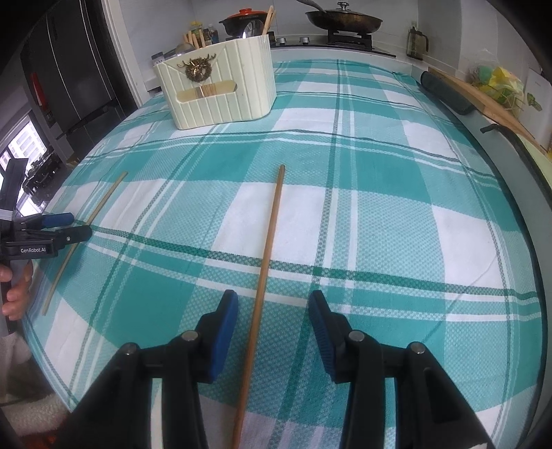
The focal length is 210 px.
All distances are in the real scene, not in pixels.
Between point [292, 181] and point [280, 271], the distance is 3.4 inches.
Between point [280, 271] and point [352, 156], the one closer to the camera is point [280, 271].
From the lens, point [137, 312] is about 5.1 inches away.
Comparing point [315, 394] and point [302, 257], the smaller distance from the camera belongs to point [315, 394].
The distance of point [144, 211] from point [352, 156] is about 8.7 inches.
